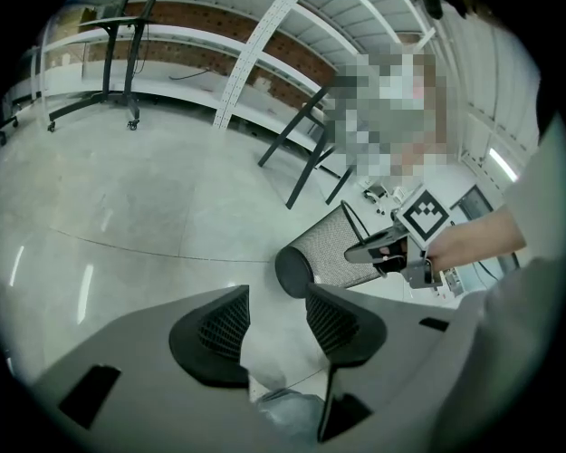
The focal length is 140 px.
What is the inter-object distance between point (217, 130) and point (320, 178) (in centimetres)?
95.9

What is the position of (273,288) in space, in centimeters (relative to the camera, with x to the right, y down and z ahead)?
(-2.8, 19.8, 41.6)

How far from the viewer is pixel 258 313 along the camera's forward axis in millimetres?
345

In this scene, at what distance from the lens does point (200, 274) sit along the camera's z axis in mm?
321

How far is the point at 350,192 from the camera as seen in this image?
1593 mm

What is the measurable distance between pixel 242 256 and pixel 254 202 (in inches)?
10.41

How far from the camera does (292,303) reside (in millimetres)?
419

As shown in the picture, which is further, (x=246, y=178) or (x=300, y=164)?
(x=300, y=164)

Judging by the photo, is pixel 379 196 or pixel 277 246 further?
pixel 379 196

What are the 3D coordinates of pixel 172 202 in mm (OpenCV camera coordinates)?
(-366, -79, 376)

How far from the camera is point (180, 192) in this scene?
41.1 cm

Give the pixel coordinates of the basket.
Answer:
(328, 255)

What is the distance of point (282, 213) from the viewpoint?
646 millimetres

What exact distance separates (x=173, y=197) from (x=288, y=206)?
0.505 metres

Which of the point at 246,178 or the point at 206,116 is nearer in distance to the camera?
the point at 246,178

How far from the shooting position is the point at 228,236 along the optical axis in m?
0.432

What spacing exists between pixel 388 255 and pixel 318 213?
667 millimetres

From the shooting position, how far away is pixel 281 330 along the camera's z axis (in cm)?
34.7
